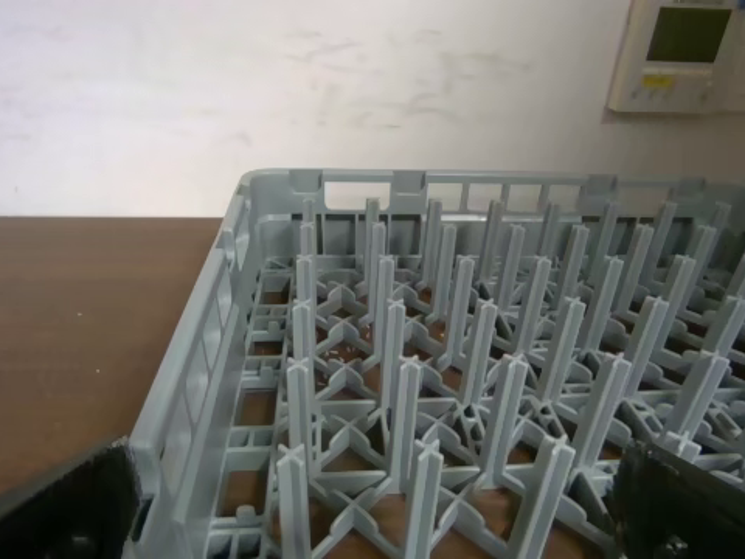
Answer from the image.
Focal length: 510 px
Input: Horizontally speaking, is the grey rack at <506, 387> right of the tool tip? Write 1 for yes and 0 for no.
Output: 1
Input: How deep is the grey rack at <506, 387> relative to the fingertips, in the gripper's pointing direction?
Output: 140 millimetres
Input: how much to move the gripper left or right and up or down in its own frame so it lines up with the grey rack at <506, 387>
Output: 66 millimetres right, then 87 millimetres down
